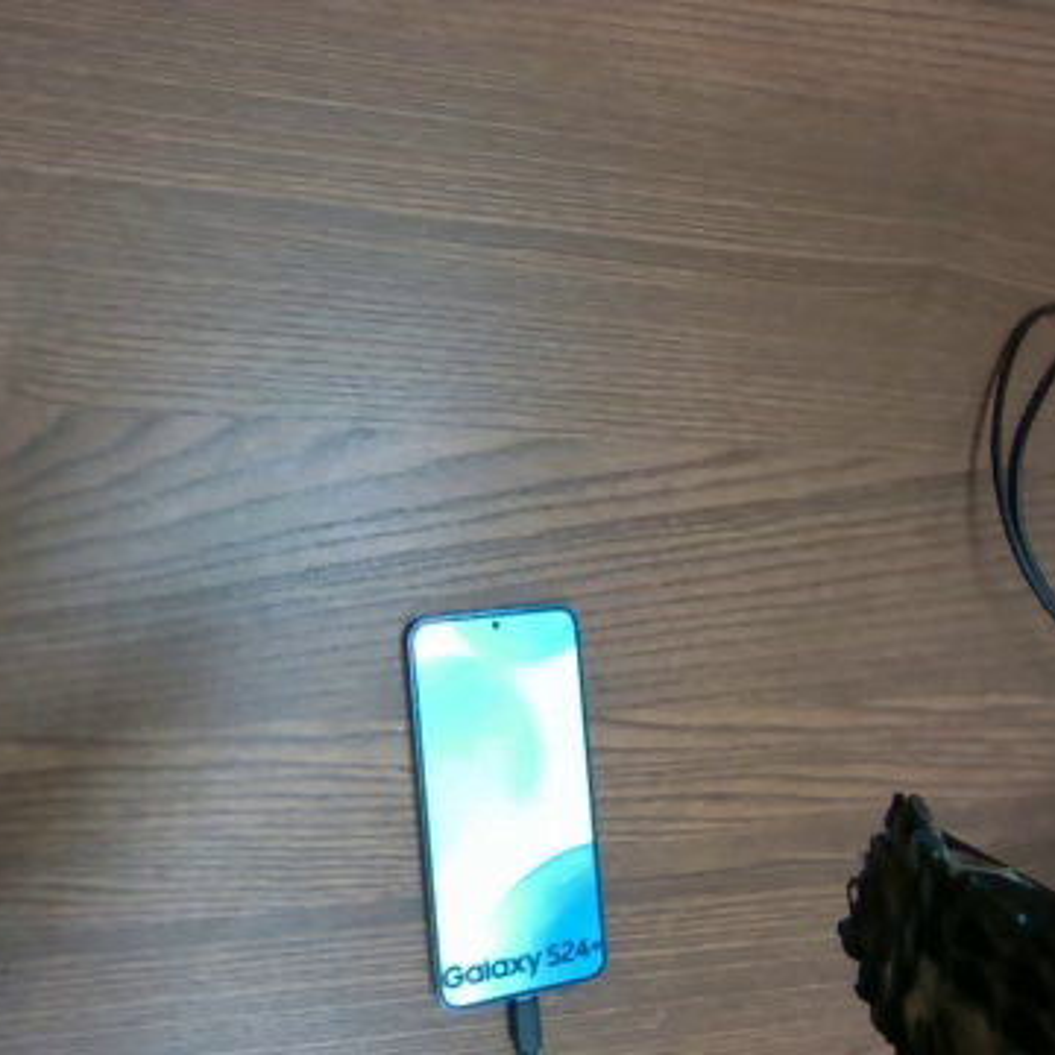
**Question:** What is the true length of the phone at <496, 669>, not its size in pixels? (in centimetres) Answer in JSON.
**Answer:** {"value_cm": 16}

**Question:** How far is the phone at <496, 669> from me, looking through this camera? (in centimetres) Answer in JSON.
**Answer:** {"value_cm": 40}

